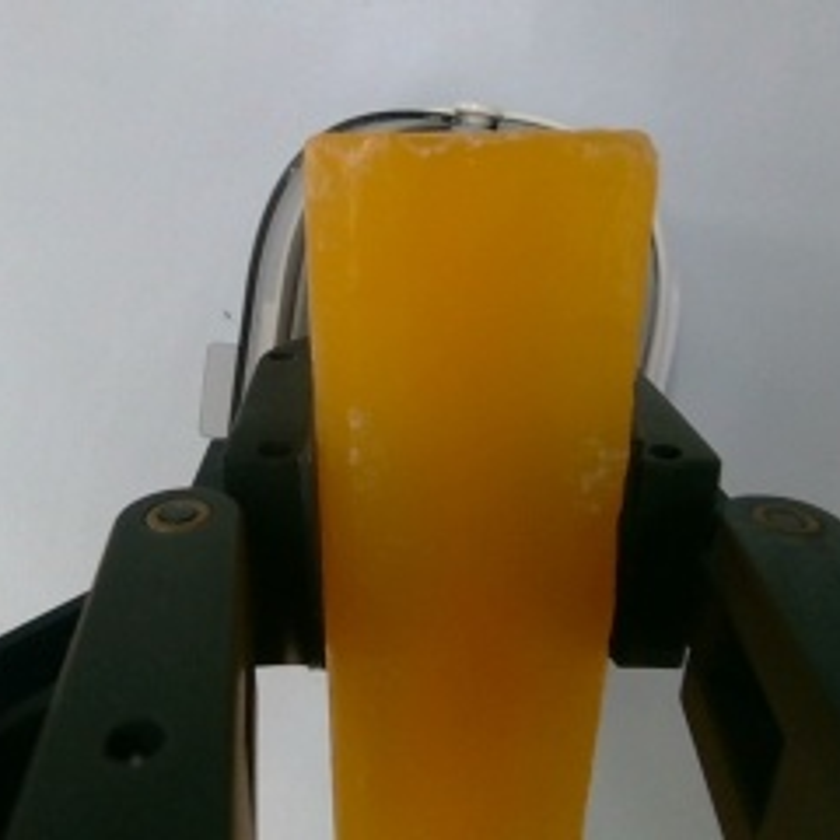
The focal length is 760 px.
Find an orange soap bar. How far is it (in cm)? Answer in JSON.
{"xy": [477, 232], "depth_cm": 7.2}
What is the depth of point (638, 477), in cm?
8.2
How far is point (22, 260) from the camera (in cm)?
23.4
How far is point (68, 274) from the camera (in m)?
0.231
